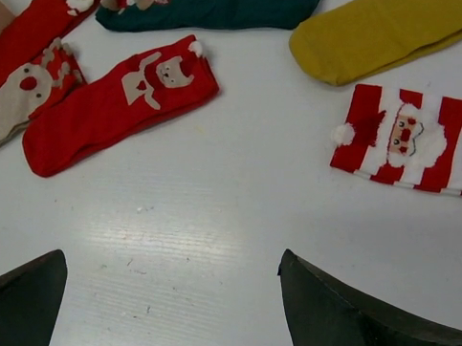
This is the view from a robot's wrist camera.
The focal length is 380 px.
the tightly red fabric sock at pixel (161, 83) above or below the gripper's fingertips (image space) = above
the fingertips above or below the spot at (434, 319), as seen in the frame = above
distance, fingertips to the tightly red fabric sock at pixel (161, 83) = 29.9 cm
